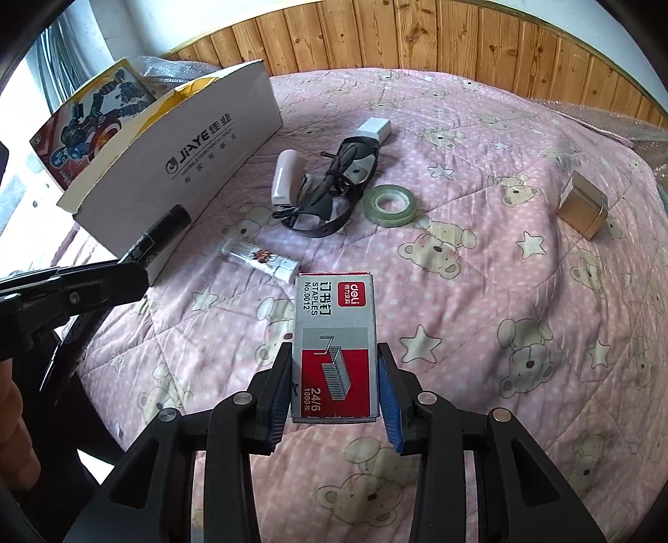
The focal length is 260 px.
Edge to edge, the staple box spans 36 mm.
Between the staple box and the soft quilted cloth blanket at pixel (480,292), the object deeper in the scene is the soft quilted cloth blanket.
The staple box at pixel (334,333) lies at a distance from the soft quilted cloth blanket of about 125 mm.
